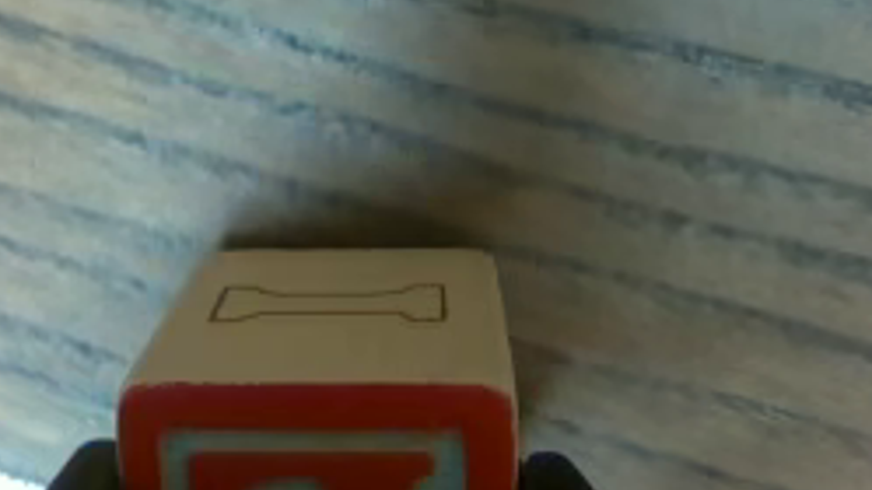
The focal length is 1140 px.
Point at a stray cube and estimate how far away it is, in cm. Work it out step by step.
Pixel: (320, 411)
Endpoints: (124, 488), (513, 488)
Size in pixels = 513 - 124 = 389 px
True size ≈ 2.8 cm
Distance = focal length * true size / size in pixels = 1140 * 2.8 / 389 = 8.2 cm
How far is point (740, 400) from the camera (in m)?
0.113
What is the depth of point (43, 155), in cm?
11.7
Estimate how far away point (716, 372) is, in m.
0.113
